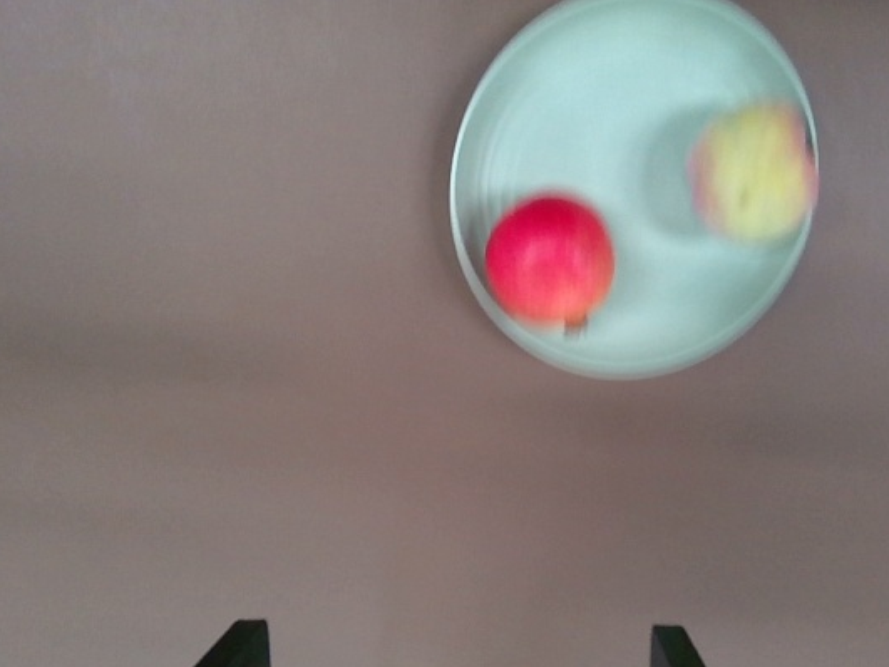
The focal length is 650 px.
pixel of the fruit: (549, 262)
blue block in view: NO.
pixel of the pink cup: Not found.
